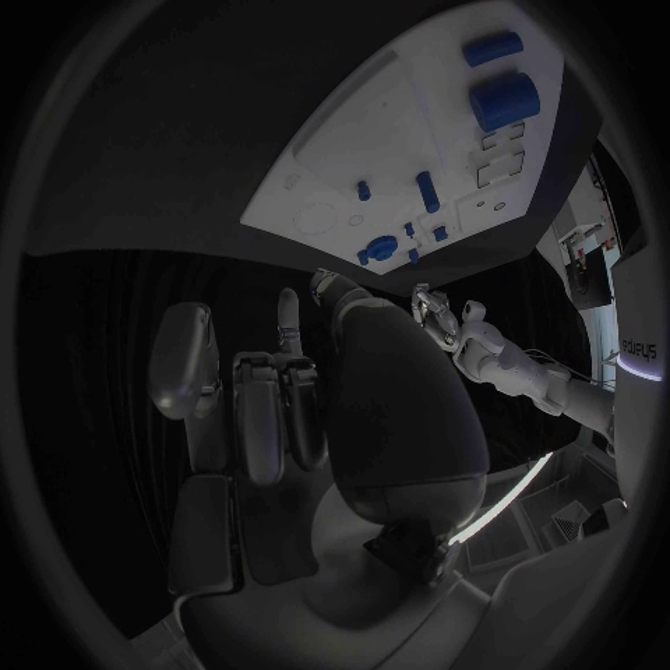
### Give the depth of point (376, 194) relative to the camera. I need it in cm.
19.8

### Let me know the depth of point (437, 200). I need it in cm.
16.2

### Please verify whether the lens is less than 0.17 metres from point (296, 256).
No.

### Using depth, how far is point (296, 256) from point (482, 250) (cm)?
52.5

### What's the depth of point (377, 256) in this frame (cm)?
34.3

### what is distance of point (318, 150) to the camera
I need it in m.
0.131

